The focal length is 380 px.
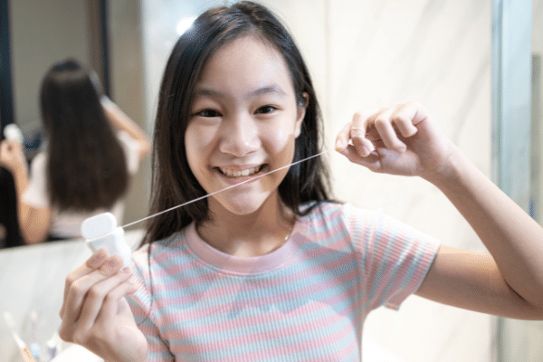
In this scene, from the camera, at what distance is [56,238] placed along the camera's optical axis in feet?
3.44

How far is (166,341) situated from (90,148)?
730mm

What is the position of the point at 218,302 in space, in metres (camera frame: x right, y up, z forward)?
(-0.07, -0.16, 0.50)

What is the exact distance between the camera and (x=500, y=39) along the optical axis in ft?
1.81

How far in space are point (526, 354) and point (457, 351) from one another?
3.9 inches

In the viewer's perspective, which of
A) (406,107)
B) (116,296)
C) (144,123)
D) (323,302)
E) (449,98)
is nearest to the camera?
(116,296)

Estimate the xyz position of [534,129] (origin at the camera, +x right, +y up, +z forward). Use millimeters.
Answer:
(372, 72, 532)

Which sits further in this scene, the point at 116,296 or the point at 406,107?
the point at 406,107

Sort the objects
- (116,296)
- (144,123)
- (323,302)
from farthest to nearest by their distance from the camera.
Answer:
(144,123) → (323,302) → (116,296)

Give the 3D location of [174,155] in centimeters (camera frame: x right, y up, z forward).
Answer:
(-14, 4, 53)

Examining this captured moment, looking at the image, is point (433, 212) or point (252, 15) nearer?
point (252, 15)

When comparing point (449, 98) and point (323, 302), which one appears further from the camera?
point (449, 98)

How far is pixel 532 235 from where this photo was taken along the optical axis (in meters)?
0.43

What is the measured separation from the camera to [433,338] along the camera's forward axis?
67 centimetres

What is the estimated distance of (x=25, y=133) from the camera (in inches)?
38.2

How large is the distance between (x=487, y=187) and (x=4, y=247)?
3.64ft

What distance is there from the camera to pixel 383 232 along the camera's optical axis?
0.54 m

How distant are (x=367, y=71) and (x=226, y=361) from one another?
0.70m

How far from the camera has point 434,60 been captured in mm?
653

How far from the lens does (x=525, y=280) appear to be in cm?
43

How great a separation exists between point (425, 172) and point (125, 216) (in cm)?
91

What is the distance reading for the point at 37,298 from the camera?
1029mm

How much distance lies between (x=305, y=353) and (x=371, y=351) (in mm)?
317
